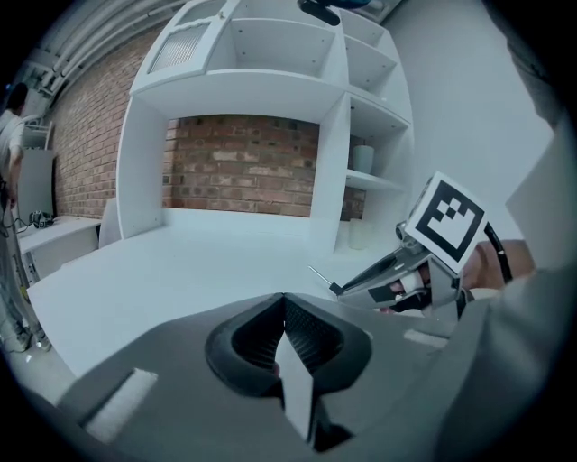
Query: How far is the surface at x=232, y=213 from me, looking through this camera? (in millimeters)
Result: Around 557 mm.
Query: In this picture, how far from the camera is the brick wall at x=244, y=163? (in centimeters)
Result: Around 58.5 cm.
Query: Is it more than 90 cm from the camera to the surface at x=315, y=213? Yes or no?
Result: No
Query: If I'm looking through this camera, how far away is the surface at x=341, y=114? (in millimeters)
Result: 317 mm or so.
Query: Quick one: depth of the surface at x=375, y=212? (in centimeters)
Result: I'd say 54.1 cm.
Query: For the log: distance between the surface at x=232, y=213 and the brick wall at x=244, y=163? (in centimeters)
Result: It's about 24.5 cm.
